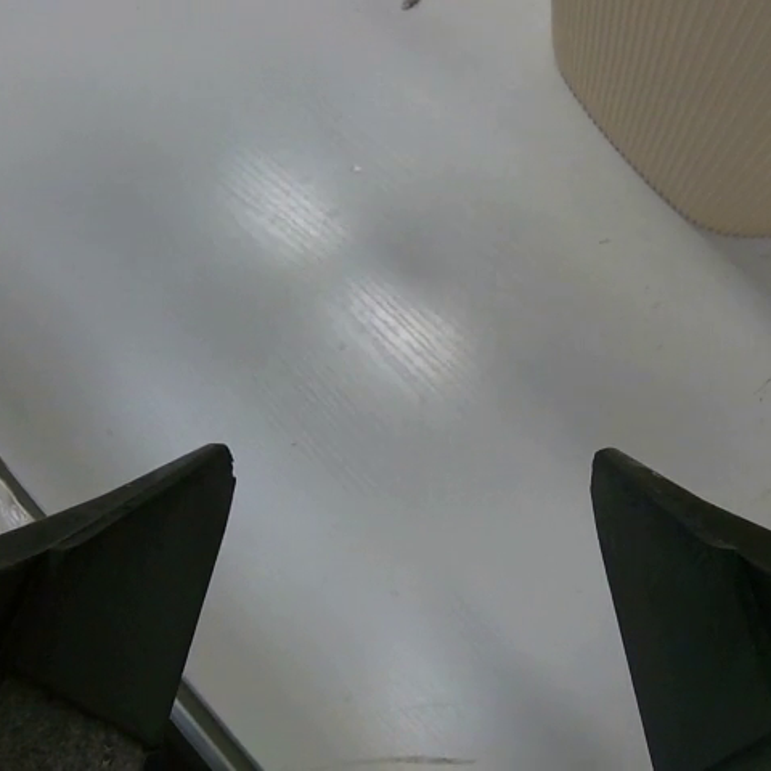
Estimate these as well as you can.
Question: Could you work out how far sideways the hand must move to line up with the tall beige slatted bin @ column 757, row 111?
A) 13cm to the right
B) 13cm to the left
Answer: A) 13cm to the right

Question: depth of the tall beige slatted bin
A) 15cm
B) 24cm
C) 36cm
Answer: B) 24cm

